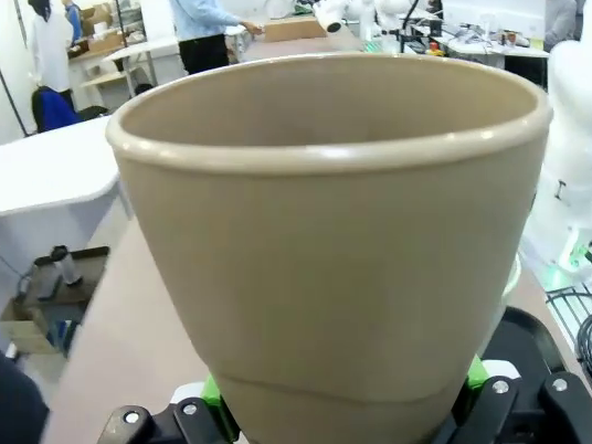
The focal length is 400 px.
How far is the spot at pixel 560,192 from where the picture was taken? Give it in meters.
roughly 0.580 m
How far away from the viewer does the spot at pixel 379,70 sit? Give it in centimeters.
roughly 10.5 cm
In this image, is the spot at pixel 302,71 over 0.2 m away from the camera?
nope
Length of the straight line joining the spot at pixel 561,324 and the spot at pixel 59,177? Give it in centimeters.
roughly 117.3 cm
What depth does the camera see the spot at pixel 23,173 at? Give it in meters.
roughly 1.000 m
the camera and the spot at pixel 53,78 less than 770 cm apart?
yep
